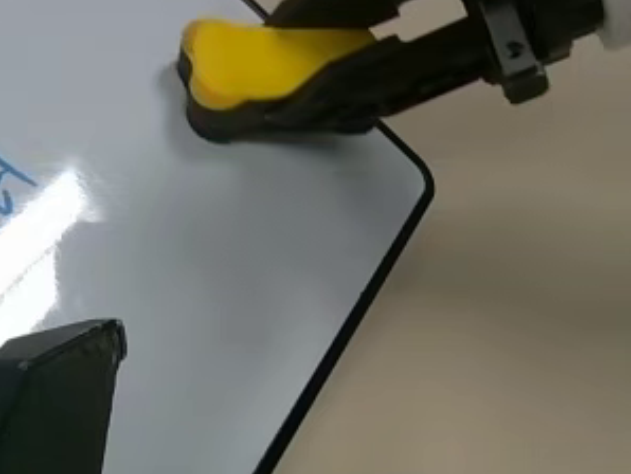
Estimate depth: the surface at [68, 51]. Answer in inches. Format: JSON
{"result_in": 10.2}
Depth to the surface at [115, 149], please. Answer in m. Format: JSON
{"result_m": 0.250}
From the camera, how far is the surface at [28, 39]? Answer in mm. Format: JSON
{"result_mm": 254}
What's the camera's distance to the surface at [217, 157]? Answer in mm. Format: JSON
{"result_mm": 269}
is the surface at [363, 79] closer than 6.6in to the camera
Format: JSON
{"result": false}
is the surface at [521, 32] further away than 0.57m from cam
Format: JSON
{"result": false}
